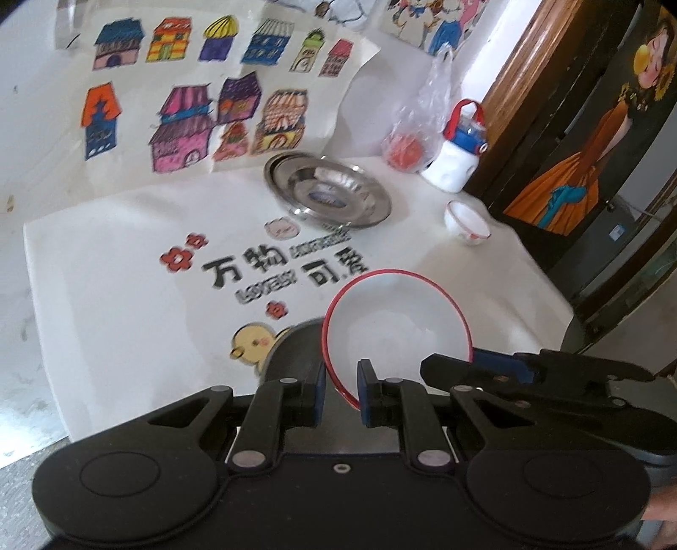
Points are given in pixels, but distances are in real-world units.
| distance from the spot at (90, 413) to the spot at (213, 231) | 8.6 inches |
| the spot at (213, 231) distance to camera | 12.3 inches |
| range delta the spot at (402, 125) minus the spot at (254, 75) | 8.4 inches |
| deeper of the spot at (90, 413) and the spot at (193, 423) | the spot at (90, 413) |
| further back: the spot at (353, 267) or the spot at (196, 366) | the spot at (353, 267) |
| Euclidean the spot at (193, 423)–the spot at (353, 267) | 11.9 inches |
